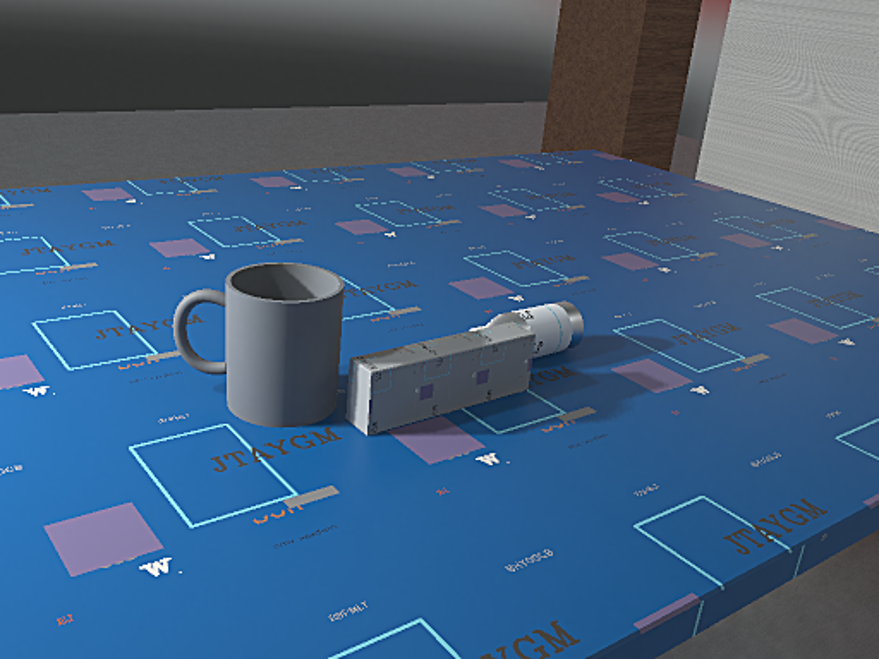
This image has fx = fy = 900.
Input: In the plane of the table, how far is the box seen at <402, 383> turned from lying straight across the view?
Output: 38°
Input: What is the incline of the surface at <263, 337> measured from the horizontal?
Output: 90°
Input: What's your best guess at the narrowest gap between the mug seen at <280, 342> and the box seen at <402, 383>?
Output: 13 mm
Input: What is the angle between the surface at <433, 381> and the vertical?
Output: 0°
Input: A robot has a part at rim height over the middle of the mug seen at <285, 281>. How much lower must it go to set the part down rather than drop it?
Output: 95 mm
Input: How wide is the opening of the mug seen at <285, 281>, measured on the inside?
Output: 79 mm
